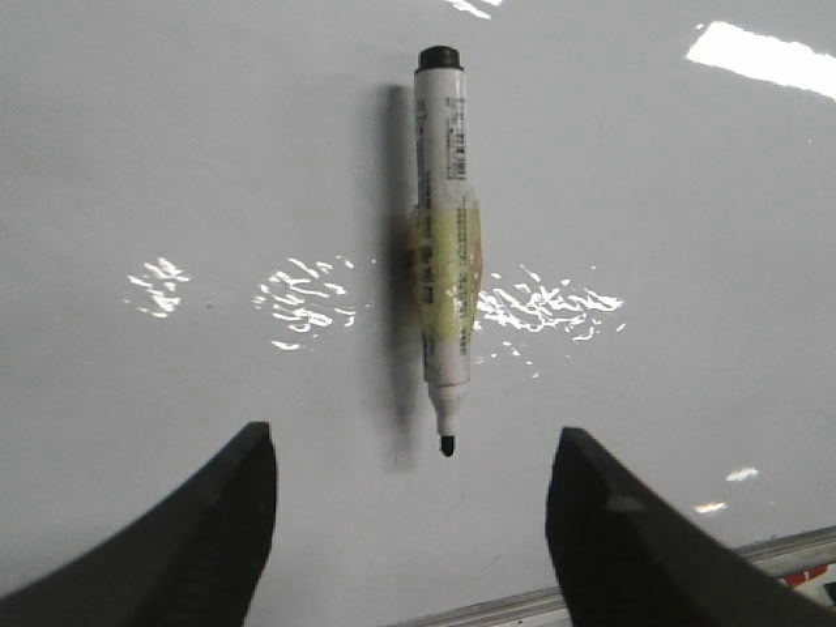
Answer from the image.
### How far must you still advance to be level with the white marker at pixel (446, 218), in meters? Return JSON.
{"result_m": 0.097}

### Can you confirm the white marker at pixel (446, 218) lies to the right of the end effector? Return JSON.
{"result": true}

